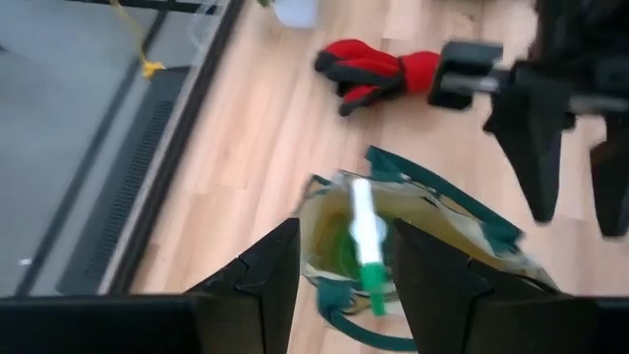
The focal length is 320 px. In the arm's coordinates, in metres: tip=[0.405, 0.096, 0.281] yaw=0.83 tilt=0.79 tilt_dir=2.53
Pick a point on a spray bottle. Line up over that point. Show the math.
Spray bottle: at (366, 244)
Going straight down, the gripper lands at: (356, 283)
Error right in the image: about 0.008 m
Error up in the image: about 0.021 m
Image right, in the arm's axes = (cos(yaw), sin(yaw)) = (cos(0.83), sin(0.83)) = (0.675, 0.738)
Image up, in the arm's axes = (-sin(yaw), cos(yaw)) = (-0.738, 0.675)
Move = error right * image right + error up * image up = 0.008 * (0.675, 0.738) + 0.021 * (-0.738, 0.675) = (-0.010, 0.020) m
New position = tip + move = (0.405, 0.096) + (-0.010, 0.020) = (0.395, 0.116) m
Length of the move = sqrt((-0.010)^2 + 0.020^2) = 0.022 m
Lined up already (within 0.02 m)? 0.022 >= 0.02, so no
